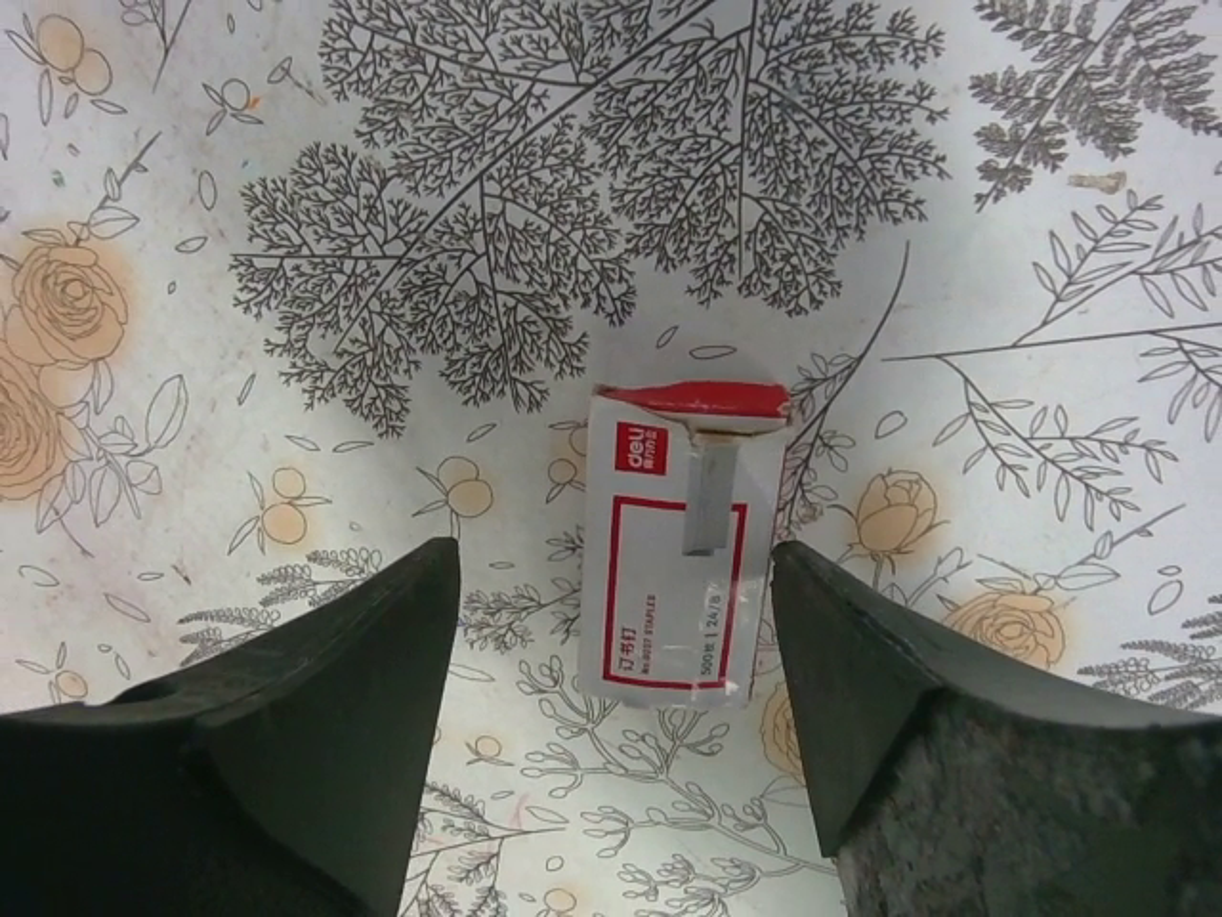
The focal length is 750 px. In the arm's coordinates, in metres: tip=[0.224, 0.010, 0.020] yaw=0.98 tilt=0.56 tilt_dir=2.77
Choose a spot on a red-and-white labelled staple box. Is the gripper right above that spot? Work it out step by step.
Red-and-white labelled staple box: pixel (684, 453)
Where the gripper would land: (623, 530)
Gap right in the picture ≈ 0.013 m
Gap up in the picture ≈ 0.018 m
Picture right, in the arm's axes = (cos(yaw), sin(yaw)) = (cos(0.98), sin(0.98)) = (0.557, 0.830)
Picture up, in the arm's axes = (-sin(yaw), cos(yaw)) = (-0.830, 0.557)
Move = gap right × picture right + gap up × picture up = 0.013 × (0.557, 0.830) + 0.018 × (-0.830, 0.557) = (-0.008, 0.021) m
Target = tip + move = (0.224, 0.010) + (-0.008, 0.021) = (0.216, 0.031) m
Length of the move = √((-0.008)² + 0.021²) = 0.022 m
Lined up (within 0.02 m)? 0.022 ≥ 0.02, so no
